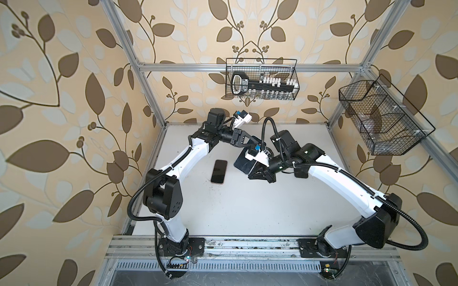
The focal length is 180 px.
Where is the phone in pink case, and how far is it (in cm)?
(218, 174), 96.9 cm
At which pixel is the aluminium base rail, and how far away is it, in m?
(201, 253), 0.739 m
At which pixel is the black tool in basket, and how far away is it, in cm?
(241, 84), 85.3 cm
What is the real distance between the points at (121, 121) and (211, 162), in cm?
49.4
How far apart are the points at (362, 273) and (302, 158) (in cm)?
59.0
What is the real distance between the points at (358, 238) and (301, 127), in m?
0.84
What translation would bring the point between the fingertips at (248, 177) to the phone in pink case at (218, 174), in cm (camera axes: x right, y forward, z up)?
-14.5, 27.5, -4.0
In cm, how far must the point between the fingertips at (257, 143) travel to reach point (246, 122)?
9.7
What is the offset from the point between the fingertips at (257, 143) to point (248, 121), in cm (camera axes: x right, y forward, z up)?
-3.7, 1.7, 8.9
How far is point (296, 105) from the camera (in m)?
1.14
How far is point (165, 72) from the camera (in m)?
0.97
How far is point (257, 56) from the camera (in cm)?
90.1
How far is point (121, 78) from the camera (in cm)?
84.4
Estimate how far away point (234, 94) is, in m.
0.89
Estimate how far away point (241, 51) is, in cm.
88.4
